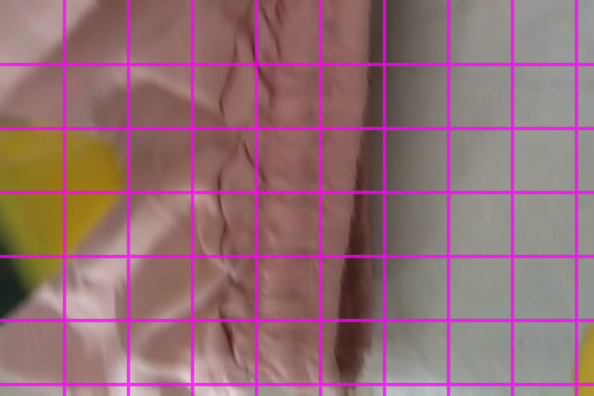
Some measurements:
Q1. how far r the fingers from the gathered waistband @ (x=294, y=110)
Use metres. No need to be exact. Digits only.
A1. 0.09

